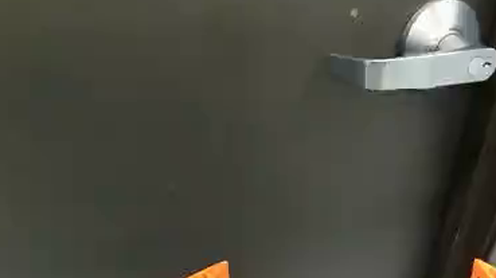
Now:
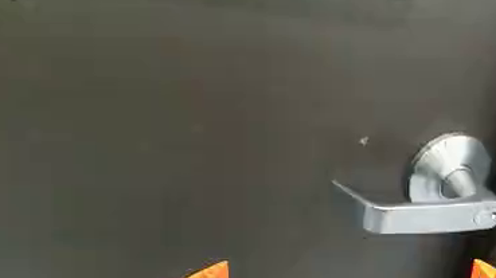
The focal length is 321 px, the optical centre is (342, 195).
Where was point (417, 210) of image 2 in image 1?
[414, 60]
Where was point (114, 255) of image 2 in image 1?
[132, 154]
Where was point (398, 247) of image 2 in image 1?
[399, 131]
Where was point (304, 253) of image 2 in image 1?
[311, 141]
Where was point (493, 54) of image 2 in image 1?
out of view
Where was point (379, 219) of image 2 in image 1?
[378, 73]
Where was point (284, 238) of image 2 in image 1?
[290, 126]
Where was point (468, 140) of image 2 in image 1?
[456, 3]
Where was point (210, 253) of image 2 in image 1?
[222, 146]
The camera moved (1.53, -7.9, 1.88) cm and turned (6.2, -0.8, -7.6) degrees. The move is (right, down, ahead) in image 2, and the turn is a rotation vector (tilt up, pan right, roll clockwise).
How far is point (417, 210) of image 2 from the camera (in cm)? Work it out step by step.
In image 1: (414, 60)
Lens distortion: small
Corrected for the turn = (414, 60) rotated by (-6.2, 0.8, 7.6) degrees = (430, 109)
Shift in y = 109 − 210 = -101 px
Pixels from centre = 109 − 195 = -86 px
Depth = (focal length × move down − pixels from centre × move ahead) / shift = (321 × (-7.9) − (-86) × 1.88) / (-101) = (-2535.9 − (-161.68)) / (-101) = -2374.22 / (-101) = 23.5 cm
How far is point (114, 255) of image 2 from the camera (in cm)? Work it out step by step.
In image 1: (132, 154)
Lens distortion: small
Corrected for the turn = (132, 154) rotated by (-6.2, 0.8, 7.6) degrees = (146, 163)
Shift in y = 163 − 255 = -92 px
Pixels from centre = 163 − 195 = -32 px
Depth = (focal length × move down − pixels from centre × move ahead) / shift = (321 × (-7.9) − (-32) × 1.88) / (-92) = (-2535.9 − (-60.16)) / (-92) = -2475.74 / (-92) = 26.9 cm
